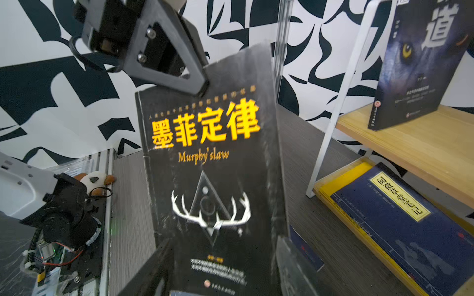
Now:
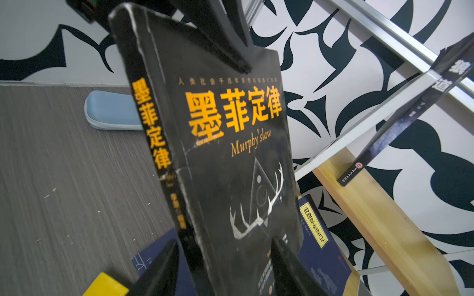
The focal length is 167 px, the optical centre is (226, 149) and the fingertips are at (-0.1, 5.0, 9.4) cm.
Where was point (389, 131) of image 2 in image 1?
[386, 59]
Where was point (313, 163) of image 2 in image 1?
[332, 121]
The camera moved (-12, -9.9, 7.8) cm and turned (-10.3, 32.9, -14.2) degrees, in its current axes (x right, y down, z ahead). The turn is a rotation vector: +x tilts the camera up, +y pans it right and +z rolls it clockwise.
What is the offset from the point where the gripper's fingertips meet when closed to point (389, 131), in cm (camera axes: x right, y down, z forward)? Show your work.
In image 1: (386, 59)
Lens distortion: small
Without the rotation = (386, 59) rotated by (10.3, -32.9, 14.2) degrees = (279, 75)
Disparity in x = 279 − 389 = -110 px
Pixels from centre = 279 − 226 = 53 px
Depth = (focal length × move right − pixels from centre × move ahead) ÷ disparity = (167 × (-12) − 53 × 7.8) ÷ (-110) = (-2004 − 413.4) ÷ (-110) = -2417.4 ÷ (-110) = 22.0 cm
Right of the camera ≈ 21.8 cm
Down from the camera ≈ -2.3 cm
Offset = (right, down, depth) − fingertips = (21.8, -2.3, 22.0) − (-0.1, 5.0, 9.4) = (21.9, -7.3, 12.6) cm
Would closing now pinch that exact spot? no
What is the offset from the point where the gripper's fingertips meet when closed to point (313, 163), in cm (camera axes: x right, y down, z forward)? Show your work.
In image 1: (332, 121)
Lens distortion: small
Without the rotation = (332, 121) rotated by (10.3, -32.9, 14.2) degrees = (233, 109)
Disparity in x = 233 − 313 = -80 px
Pixels from centre = 233 − 226 = 7 px
Depth = (focal length × move right − pixels from centre × move ahead) ÷ disparity = (167 × (-12) − 7 × 7.8) ÷ (-80) = (-2004 − 54.6) ÷ (-80) = -2058.6 ÷ (-80) = 25.7 cm
Right of the camera ≈ 13.6 cm
Down from the camera ≈ 2.1 cm
Offset = (right, down, depth) − fingertips = (13.6, 2.1, 25.7) − (-0.1, 5.0, 9.4) = (13.7, -2.9, 16.3) cm
Would closing now pinch that exact spot? no
